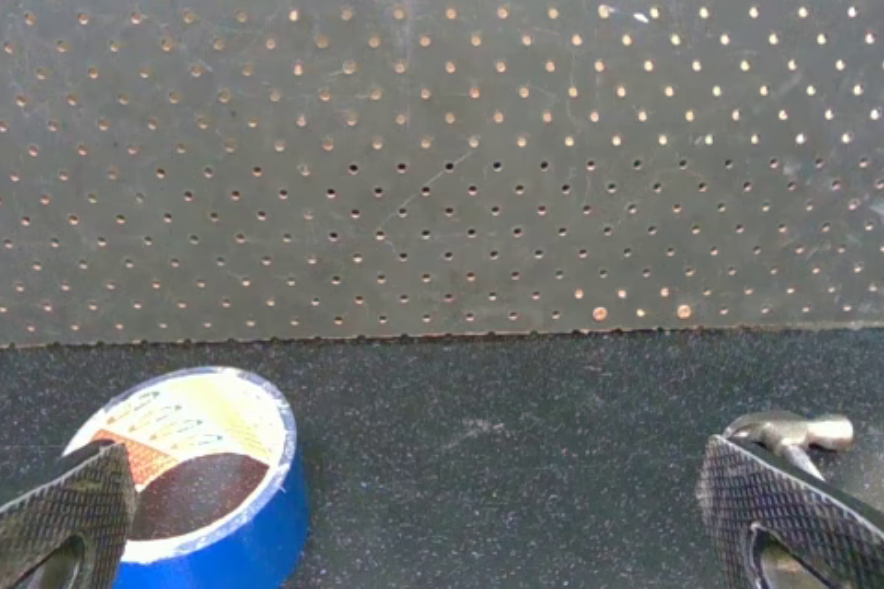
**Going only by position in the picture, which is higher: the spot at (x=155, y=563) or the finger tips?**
the finger tips

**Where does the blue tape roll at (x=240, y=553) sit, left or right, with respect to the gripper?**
left

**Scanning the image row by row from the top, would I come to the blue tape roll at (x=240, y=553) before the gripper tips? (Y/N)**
N

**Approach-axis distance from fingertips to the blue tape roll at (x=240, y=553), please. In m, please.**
~0.06 metres

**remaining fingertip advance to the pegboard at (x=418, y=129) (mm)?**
~239 millimetres

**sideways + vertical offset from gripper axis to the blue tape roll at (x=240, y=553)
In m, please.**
0.06 metres to the left, 0.11 metres down

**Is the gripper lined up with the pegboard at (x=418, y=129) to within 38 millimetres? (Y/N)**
Y

